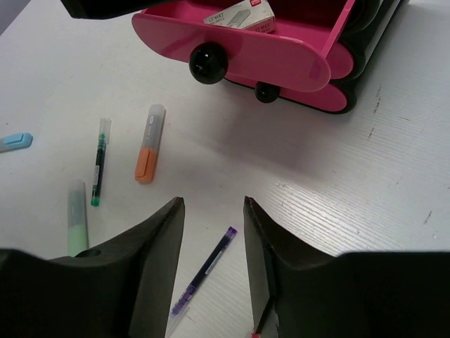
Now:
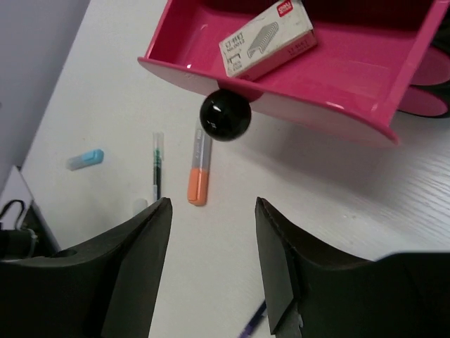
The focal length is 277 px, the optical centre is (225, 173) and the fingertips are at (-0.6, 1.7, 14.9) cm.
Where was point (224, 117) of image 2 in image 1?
[208, 64]
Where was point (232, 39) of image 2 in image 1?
[214, 17]
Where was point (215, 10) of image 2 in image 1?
[196, 4]
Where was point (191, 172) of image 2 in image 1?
[140, 152]
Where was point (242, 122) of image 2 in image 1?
[221, 70]
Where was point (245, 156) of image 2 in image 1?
[195, 140]
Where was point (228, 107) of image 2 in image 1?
[214, 54]
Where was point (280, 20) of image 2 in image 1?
[252, 8]
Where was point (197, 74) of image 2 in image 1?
[192, 26]
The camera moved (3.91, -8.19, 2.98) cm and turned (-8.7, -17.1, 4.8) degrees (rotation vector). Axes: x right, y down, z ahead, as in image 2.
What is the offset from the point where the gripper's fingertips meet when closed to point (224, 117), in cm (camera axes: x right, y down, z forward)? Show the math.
In image 1: (208, 64)
Lens distortion: small
Without the rotation = (208, 64) rotated by (8.7, 17.1, -4.8) degrees = (282, 7)
Disparity in y = 7 - 117 = -110 px
Pixels from centre = 7 - 173 = -166 px
Depth = (focal length * move down - pixels from centre * move ahead) / disparity = (277 * (-8.19) - (-166) * 2.98) / (-110) = (-2268.63 - (-494.68)) / (-110) = -1773.95 / (-110) = 16.1 cm
Right of the camera = (x - centre x) * depth / focal length = (224 - 225) * 16.1 / 277 = -0.1 cm
Down from the camera = (y - centre y) * depth / focal length = (117 - 173) * 16.1 / 277 = -3.3 cm
Offset = (right, down, depth) - fingertips = (-0.1, -3.3, 16.1) - (-0.6, 1.7, 14.9) = (0.5, -5.0, 1.2) cm
Between the fingers? no
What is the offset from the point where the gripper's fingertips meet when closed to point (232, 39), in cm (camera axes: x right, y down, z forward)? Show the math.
In image 1: (214, 17)
Lens distortion: small
Without the rotation = (214, 17) rotated by (8.7, 17.1, -4.8) degrees = (285, -52)
Disparity in y = -52 - 39 = -91 px
Pixels from centre = -52 - 173 = -225 px
Depth = (focal length * move down - pixels from centre * move ahead) / disparity = (277 * (-8.19) - (-225) * 2.98) / (-91) = (-2268.63 - (-670.5)) / (-91) = -1598.13 / (-91) = 17.6 cm
Right of the camera = (x - centre x) * depth / focal length = (232 - 225) * 17.6 / 277 = 0.4 cm
Down from the camera = (y - centre y) * depth / focal length = (39 - 173) * 17.6 / 277 = -8.5 cm
Offset = (right, down, depth) - fingertips = (0.4, -8.5, 17.6) - (-0.6, 1.7, 14.9) = (1.0, -10.2, 2.7) cm
Between the fingers? no
